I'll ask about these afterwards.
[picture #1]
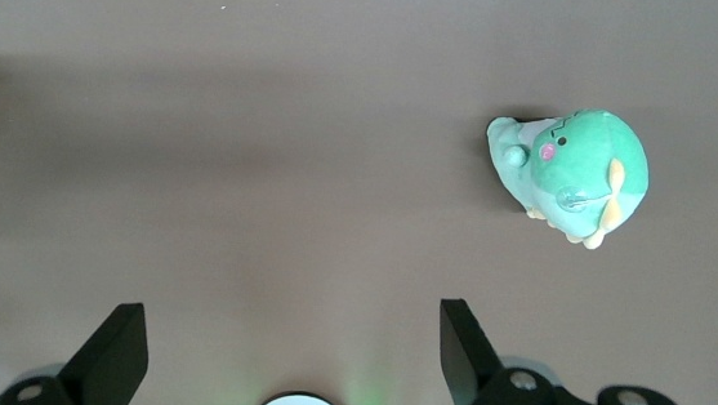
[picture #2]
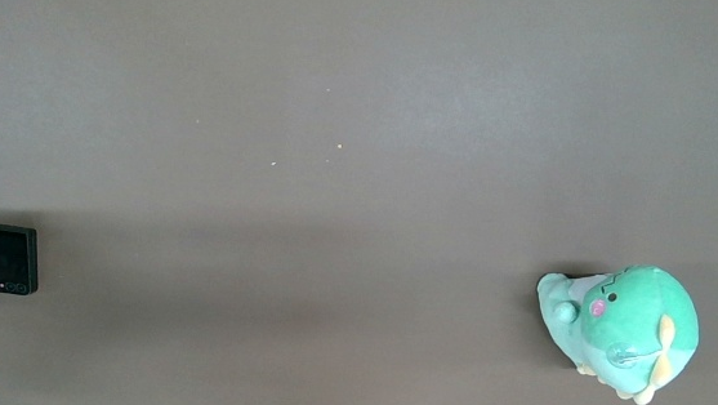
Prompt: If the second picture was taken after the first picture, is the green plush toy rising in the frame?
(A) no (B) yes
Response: (A)

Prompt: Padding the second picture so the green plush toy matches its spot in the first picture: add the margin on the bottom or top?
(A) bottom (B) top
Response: (A)

